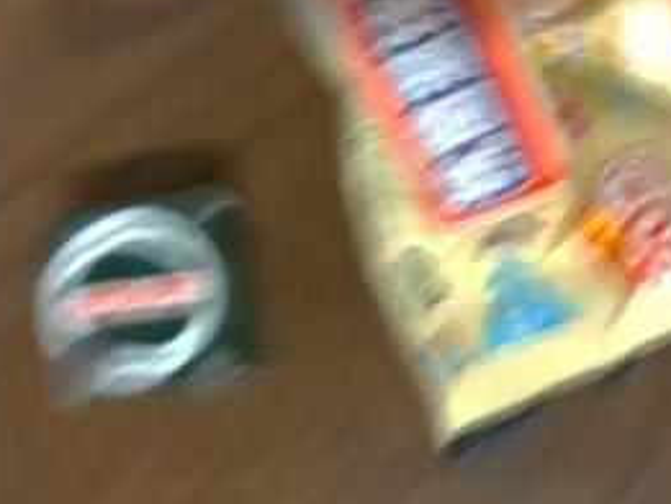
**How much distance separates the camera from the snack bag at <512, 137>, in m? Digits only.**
0.230

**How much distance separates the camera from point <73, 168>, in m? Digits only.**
0.329

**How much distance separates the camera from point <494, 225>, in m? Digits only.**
0.234

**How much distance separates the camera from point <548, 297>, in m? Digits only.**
0.231

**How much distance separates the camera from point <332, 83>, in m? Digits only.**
0.300

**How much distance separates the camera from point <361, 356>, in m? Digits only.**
0.295

